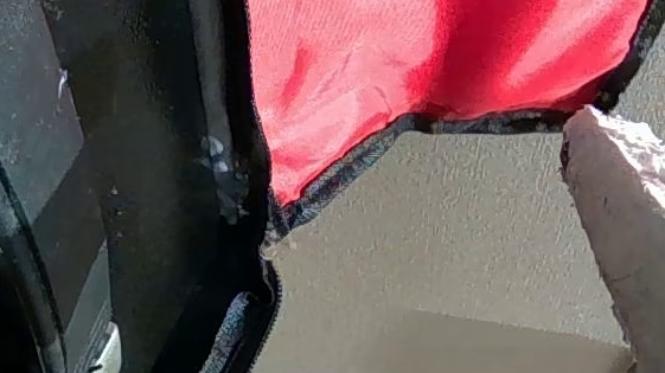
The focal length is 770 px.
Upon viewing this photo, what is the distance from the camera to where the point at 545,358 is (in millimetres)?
505

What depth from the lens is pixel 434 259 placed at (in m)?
0.490

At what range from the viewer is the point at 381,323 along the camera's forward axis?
0.562 metres

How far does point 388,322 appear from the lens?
0.558 meters

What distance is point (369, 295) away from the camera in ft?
1.786

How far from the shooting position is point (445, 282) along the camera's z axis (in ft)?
1.640

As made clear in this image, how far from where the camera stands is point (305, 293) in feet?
1.886

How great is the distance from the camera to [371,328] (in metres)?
0.573

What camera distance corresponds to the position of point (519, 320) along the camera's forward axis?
49.1 centimetres
